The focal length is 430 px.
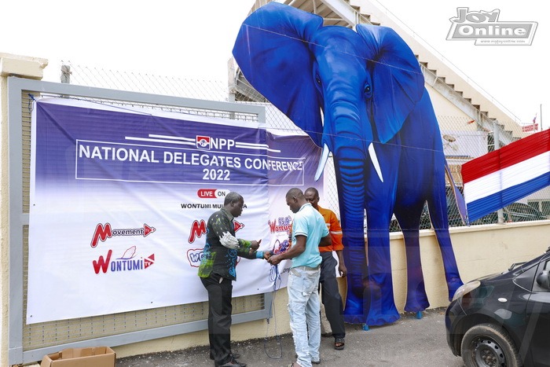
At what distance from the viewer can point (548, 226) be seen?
9.06 meters

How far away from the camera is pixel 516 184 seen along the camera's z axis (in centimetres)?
855

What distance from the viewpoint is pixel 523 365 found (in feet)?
13.3

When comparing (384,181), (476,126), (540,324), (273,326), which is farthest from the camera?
(476,126)

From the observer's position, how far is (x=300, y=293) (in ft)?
15.3

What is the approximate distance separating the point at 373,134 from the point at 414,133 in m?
1.01

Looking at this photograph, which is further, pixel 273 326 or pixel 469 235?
pixel 469 235

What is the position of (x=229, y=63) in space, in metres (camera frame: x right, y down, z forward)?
(-0.65, -1.72, 6.22)

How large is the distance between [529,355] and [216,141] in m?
3.94

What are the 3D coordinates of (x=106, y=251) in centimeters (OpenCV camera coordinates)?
(-176, 71, 453)

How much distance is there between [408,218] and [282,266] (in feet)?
8.87

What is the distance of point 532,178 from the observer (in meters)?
8.66

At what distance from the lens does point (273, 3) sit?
6465 millimetres

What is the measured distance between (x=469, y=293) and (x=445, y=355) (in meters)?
1.17

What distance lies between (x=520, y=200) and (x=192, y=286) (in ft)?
23.4

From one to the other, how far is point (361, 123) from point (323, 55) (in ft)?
3.99

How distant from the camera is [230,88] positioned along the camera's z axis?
5.79 metres

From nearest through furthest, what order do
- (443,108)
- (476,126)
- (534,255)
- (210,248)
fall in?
(210,248) < (534,255) < (476,126) < (443,108)

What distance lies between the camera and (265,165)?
18.9ft

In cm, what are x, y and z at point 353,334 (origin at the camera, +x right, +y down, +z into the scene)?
(112, 215, 618)

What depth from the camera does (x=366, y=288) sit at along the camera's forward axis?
6.57m

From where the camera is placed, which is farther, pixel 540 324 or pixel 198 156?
pixel 198 156

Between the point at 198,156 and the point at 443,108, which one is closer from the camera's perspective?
the point at 198,156
